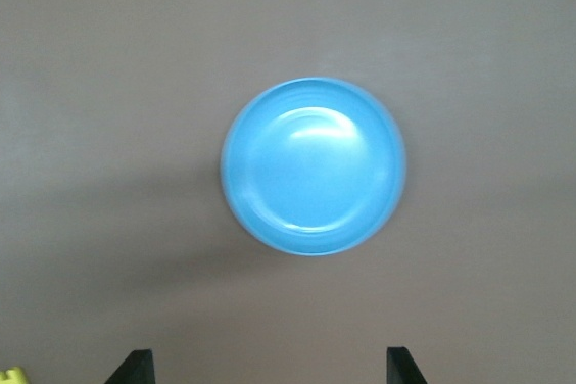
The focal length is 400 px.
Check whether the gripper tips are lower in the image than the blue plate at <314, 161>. yes
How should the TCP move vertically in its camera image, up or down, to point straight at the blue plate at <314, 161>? up
